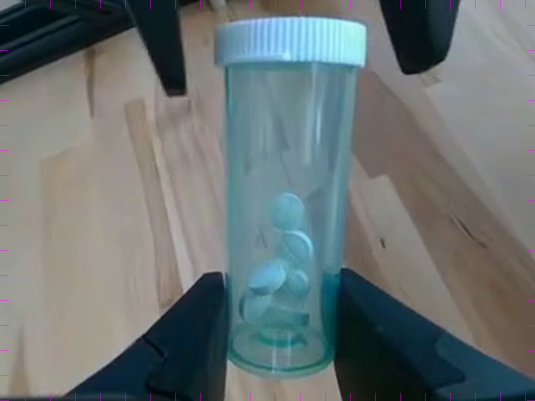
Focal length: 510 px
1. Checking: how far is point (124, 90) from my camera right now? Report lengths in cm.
38.0
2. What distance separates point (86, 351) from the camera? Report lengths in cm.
27.7
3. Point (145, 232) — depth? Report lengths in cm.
31.0
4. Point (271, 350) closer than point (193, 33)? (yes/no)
Yes.
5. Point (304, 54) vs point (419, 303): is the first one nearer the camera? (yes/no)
Yes.
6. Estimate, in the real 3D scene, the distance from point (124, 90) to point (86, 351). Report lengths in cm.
19.9
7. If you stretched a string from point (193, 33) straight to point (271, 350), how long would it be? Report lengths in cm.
34.5
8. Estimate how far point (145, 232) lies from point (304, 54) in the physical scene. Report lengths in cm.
24.1
